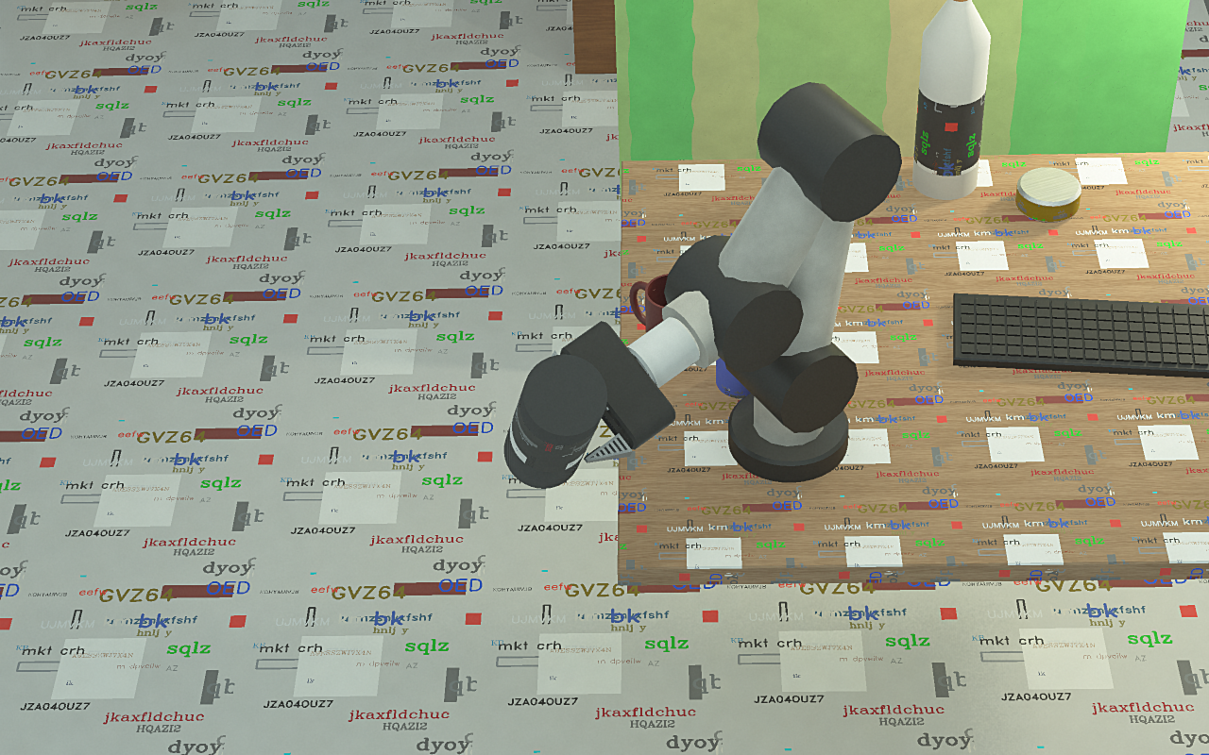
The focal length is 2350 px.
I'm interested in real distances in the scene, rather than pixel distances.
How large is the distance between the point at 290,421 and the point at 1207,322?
1.563 m

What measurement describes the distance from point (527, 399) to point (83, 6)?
270.3 cm

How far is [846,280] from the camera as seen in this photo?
3062 mm

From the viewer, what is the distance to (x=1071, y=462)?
2.793 meters

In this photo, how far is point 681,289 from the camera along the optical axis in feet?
8.681

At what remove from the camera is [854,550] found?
106.05 inches

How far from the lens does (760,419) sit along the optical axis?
9.099 feet

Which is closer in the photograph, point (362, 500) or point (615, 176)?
point (362, 500)

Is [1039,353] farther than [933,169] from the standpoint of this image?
No

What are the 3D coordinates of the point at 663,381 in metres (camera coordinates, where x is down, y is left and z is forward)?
(0.005, -0.066, 2.614)

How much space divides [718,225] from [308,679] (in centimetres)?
91.1

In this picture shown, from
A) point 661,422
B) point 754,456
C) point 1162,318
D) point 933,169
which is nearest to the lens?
point 661,422

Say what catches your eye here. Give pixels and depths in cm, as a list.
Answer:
- can [1047, 194]: 313.0 cm

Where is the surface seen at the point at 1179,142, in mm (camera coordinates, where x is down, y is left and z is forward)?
(-435, -1064, 4361)

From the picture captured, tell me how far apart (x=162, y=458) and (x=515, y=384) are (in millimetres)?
586

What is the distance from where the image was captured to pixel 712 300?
260.9 cm

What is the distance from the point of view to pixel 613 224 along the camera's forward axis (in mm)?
4225

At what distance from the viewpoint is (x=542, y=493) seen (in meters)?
3.709
